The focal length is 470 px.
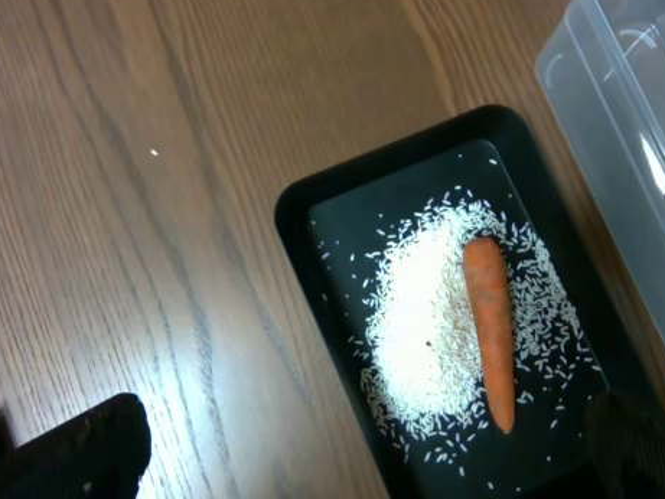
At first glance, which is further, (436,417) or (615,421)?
(436,417)

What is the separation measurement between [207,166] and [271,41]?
0.113 metres

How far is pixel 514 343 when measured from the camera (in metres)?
0.334

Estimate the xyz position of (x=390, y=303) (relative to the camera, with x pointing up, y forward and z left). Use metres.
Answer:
(-0.040, 0.341, -0.043)

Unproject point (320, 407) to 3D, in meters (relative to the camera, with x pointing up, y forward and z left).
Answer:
(-0.113, 0.335, 0.008)

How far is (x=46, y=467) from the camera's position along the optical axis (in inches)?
2.91

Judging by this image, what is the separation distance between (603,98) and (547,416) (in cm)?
22.2

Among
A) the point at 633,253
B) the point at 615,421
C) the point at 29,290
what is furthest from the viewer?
the point at 29,290

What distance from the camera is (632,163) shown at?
28.4 centimetres

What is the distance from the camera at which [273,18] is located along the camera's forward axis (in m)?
0.377

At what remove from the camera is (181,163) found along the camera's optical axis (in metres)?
0.363

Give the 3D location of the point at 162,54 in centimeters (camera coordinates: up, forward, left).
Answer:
(15.3, 37.6, 13.3)

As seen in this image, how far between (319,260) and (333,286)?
0.86 inches

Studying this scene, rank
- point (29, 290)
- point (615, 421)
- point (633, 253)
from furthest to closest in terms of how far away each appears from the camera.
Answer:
point (29, 290)
point (633, 253)
point (615, 421)

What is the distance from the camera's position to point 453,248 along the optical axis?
34.5cm

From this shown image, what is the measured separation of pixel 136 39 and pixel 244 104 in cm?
10.2

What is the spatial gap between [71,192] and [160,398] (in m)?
0.167

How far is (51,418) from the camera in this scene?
1.116 ft

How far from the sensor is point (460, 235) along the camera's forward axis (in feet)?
1.135

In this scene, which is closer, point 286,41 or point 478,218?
point 478,218

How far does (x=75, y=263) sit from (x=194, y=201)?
0.096m

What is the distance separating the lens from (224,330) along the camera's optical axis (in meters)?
0.345
